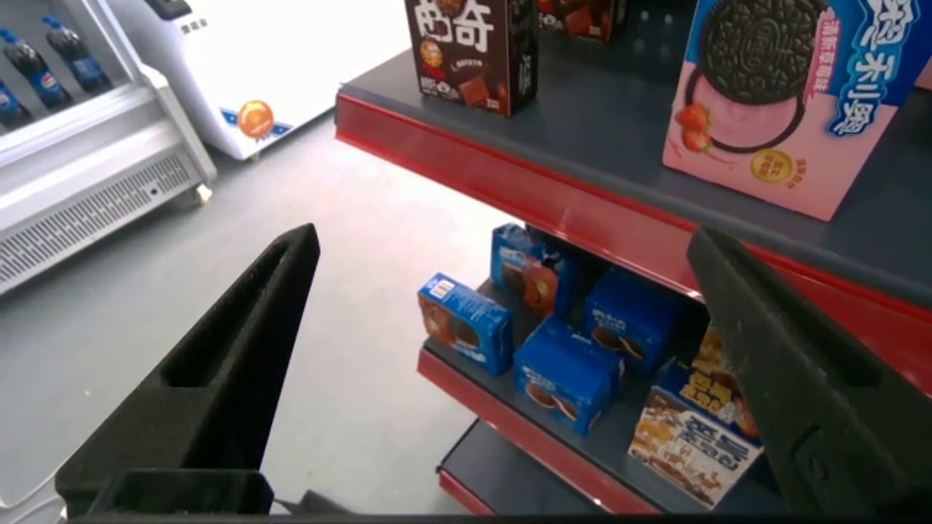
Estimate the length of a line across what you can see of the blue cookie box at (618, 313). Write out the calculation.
Actual size ≈ 11.1 cm
Endpoints: (587, 299), (668, 338)
Apparent size = √((668 − 587)² + (338 − 299)²) = 90 px
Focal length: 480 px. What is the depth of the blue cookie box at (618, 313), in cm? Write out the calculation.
Distance from the camera = focal length × actual size / apparent size = 480 × 11.1 / 90 = 59.2 cm
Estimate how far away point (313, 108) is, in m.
2.141
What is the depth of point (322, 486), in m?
1.077
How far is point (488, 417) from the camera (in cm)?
67.2
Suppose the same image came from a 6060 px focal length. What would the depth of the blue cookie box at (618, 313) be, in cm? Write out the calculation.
Distance from the camera = focal length × actual size / apparent size = 6060 × 11.1 / 90 = 747.4 cm
